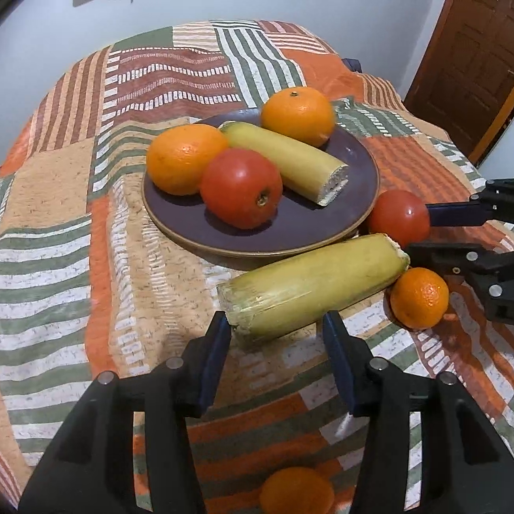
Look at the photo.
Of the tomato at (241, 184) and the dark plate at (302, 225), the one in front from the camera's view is the tomato.
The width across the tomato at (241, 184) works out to 4.7 centimetres.
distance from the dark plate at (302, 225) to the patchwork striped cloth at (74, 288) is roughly 17.3 centimetres
